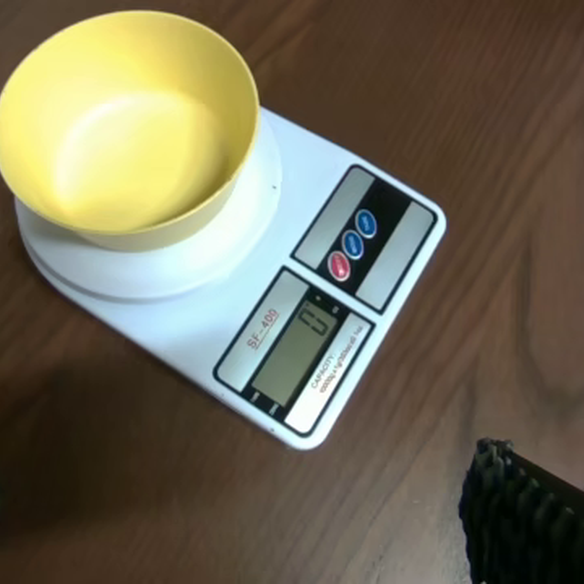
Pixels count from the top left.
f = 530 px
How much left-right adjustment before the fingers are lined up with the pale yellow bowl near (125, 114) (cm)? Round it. Left: 6 cm
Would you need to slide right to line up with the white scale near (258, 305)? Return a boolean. True
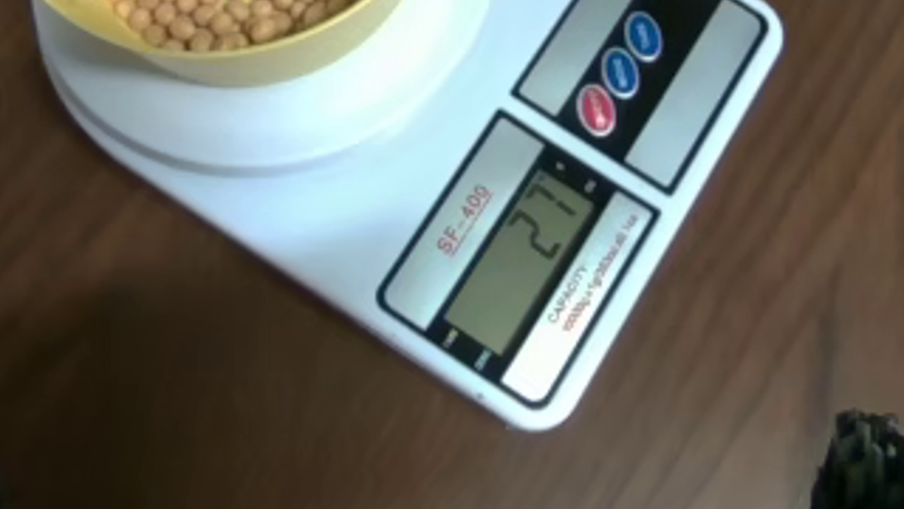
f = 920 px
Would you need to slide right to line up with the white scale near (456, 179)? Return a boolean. True
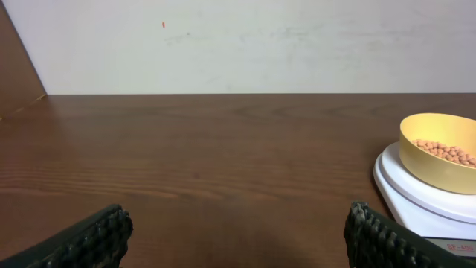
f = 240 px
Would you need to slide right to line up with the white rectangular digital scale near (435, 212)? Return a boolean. True
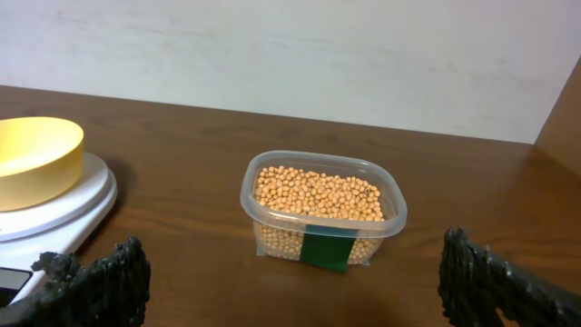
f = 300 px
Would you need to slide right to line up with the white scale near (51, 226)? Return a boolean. False
